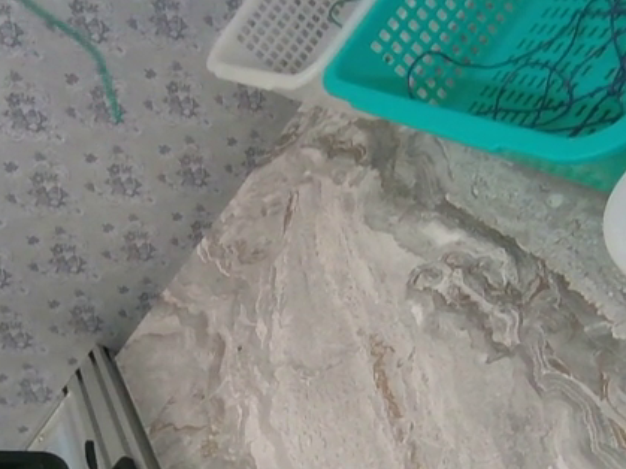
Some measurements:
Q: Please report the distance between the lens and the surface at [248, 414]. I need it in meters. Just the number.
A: 0.474
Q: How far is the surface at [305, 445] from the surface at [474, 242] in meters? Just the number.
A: 0.189
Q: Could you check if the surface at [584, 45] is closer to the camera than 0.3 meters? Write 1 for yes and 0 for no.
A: 0
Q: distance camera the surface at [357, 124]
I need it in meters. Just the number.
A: 0.588
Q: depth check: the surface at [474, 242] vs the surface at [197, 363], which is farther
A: surface at [197, 363]
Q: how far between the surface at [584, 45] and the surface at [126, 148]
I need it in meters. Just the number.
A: 0.464
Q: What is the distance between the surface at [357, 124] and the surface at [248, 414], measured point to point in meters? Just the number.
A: 0.296
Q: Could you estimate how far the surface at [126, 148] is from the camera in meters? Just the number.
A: 0.665
